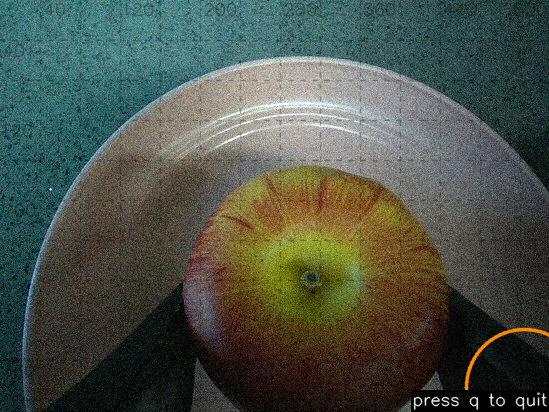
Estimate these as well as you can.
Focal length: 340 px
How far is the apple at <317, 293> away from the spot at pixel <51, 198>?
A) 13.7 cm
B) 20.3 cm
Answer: A)
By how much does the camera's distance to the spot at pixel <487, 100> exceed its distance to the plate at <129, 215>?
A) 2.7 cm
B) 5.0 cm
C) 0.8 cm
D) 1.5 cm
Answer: B)
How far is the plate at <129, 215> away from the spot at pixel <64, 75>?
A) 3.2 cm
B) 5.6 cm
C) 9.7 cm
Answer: C)
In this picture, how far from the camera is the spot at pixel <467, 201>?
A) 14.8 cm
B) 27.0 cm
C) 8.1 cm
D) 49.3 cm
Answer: A)
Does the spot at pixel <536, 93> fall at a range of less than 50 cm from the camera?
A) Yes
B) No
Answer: A)
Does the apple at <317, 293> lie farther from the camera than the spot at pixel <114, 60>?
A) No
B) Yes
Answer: A)
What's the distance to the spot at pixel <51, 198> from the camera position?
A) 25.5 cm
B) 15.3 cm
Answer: B)
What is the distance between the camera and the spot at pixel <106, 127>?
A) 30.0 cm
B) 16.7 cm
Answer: B)
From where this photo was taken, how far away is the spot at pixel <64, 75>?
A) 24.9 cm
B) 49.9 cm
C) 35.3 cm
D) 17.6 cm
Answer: D)
